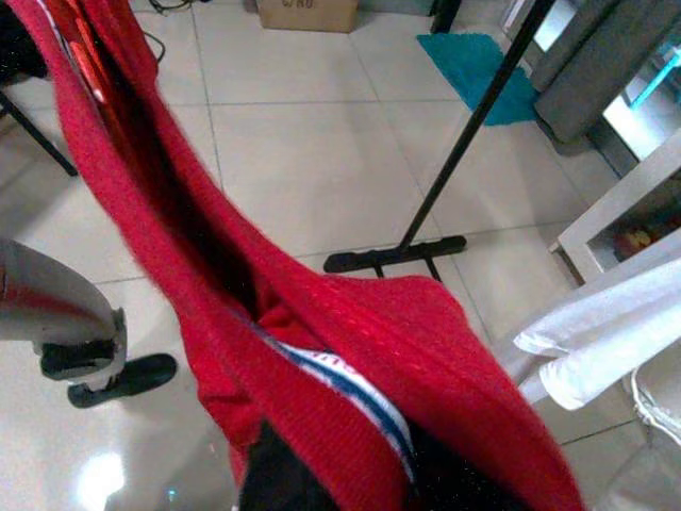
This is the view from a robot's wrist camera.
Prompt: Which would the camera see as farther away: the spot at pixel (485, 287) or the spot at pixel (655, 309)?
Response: The spot at pixel (485, 287)

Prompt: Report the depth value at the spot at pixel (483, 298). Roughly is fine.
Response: Approx. 105 centimetres

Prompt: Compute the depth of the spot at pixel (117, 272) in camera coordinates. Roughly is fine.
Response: Approx. 96 centimetres

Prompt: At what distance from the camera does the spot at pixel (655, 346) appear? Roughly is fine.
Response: Approx. 32 centimetres

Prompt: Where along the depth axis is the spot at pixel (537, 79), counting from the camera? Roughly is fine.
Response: Approx. 140 centimetres

